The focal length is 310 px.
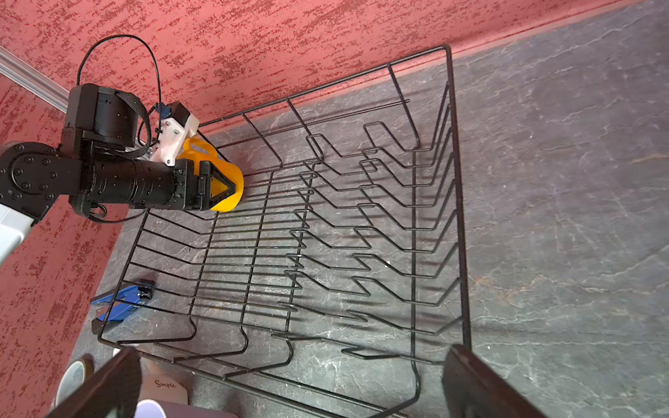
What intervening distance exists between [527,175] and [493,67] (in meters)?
0.155

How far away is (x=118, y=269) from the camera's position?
0.637m

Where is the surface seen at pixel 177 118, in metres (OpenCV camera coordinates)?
(-0.229, -0.124, 0.414)

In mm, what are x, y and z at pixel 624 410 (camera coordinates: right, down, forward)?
(210, 138, 277)

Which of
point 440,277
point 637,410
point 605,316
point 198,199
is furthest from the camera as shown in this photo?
point 198,199

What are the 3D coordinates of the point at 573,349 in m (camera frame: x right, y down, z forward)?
(0.193, 0.107, 0.300)

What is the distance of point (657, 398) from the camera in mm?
273

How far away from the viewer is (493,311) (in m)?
0.332

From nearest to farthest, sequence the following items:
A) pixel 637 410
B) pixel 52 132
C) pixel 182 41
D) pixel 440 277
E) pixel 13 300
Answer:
1. pixel 637 410
2. pixel 440 277
3. pixel 182 41
4. pixel 13 300
5. pixel 52 132

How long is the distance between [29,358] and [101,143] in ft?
1.920

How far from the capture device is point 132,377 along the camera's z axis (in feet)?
0.287

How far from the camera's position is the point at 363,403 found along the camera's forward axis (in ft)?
1.126

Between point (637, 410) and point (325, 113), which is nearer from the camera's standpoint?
point (637, 410)

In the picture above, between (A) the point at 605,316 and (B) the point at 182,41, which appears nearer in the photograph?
(A) the point at 605,316

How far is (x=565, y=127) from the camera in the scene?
368 millimetres

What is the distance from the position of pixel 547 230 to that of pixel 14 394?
933mm

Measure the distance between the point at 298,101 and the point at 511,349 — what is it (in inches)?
18.43

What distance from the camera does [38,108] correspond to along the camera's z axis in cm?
59.5

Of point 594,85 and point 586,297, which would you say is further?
point 594,85

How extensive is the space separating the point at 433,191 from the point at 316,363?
0.239 metres

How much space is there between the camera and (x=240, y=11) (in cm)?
43.4

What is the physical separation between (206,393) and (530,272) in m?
0.417

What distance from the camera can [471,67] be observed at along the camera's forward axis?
0.446 m
